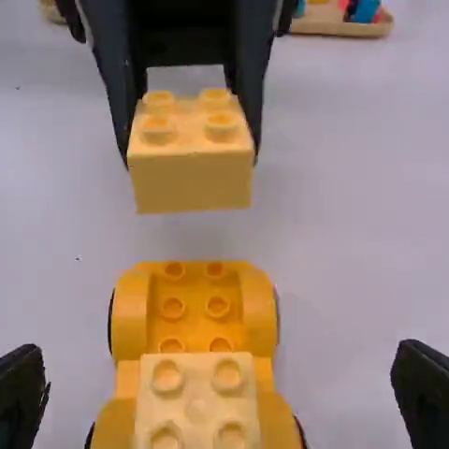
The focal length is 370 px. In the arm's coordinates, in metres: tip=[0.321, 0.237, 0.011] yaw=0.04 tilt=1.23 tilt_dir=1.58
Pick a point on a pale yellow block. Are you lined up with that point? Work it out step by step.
Pale yellow block: pixel (196, 398)
Where the gripper would land, going straight down: (218, 378)
Gap right in the picture ≈ -0.005 m
Gap up in the picture ≈ -0.005 m
Picture right, in the arm's axes = (cos(yaw), sin(yaw)) = (cos(0.04), sin(0.04)) = (0.999, 0.040)
Picture up, in the arm's axes = (-sin(yaw), cos(yaw)) = (-0.040, 0.999)
Move = gap right × picture right + gap up × picture up = -0.005 × (0.999, 0.040) + (-0.005) × (-0.040, 0.999) = (-0.005, -0.005) m
New position = tip + move = (0.321, 0.237) + (-0.005, -0.005) = (0.316, 0.232) m
Length of the move = √((-0.005)² + (-0.005)²) = 0.007 m
Lined up (within 0.02 m)? 0.007 < 0.02, so yes
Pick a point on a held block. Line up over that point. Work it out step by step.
Held block: pixel (191, 179)
Where the gripper would land, going straight down: (218, 378)
Gap right in the picture ≈ -0.010 m
Gap up in the picture ≈ 0.036 m
Picture right, in the arm's axes = (cos(yaw), sin(yaw)) = (cos(0.04), sin(0.04)) = (0.999, 0.040)
Picture up, in the arm's axes = (-sin(yaw), cos(yaw)) = (-0.040, 0.999)
Move = gap right × picture right + gap up × picture up = -0.010 × (0.999, 0.040) + 0.036 × (-0.040, 0.999) = (-0.011, 0.036) m
New position = tip + move = (0.321, 0.237) + (-0.011, 0.036) = (0.310, 0.273) m
Length of the move = √((-0.011)² + 0.036²) = 0.038 m
Lined up already (within 0.02 m)? 0.038 ≥ 0.02, so no
